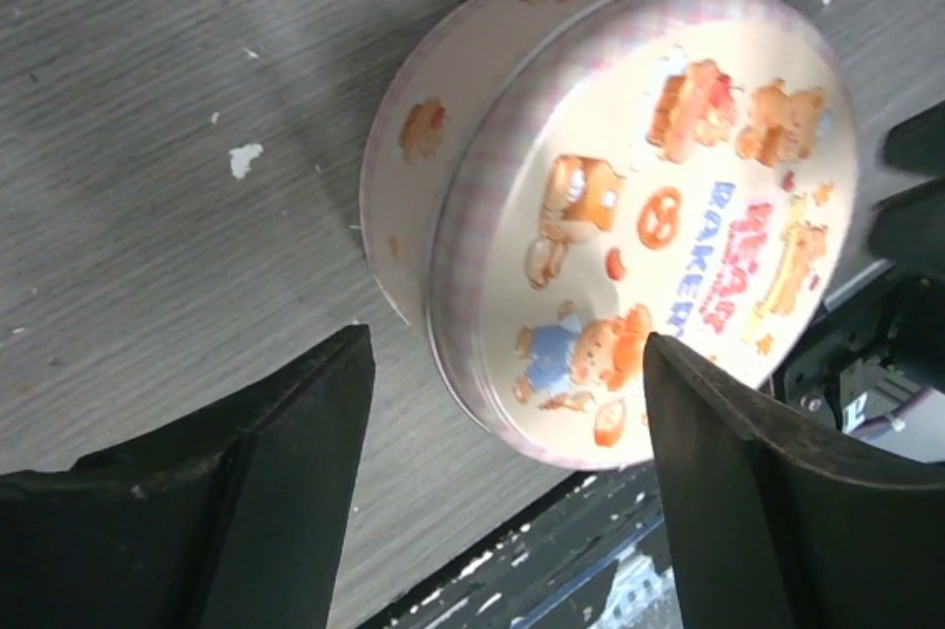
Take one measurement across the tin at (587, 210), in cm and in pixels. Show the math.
True size ≈ 12.0 cm
Endpoints: (423, 321), (829, 49)
Apparent size = √((829 - 423)² + (321 - 49)²) = 489 px
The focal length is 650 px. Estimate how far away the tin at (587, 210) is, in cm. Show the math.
Distance = focal length · true size / apparent size = 650 · 12.0 / 489 = 16.0 cm
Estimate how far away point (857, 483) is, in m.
0.06
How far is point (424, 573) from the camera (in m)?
0.27
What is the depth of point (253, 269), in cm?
18.6
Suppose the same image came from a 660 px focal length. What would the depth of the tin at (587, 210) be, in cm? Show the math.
Distance = focal length · true size / apparent size = 660 · 12.0 / 489 = 16.2 cm
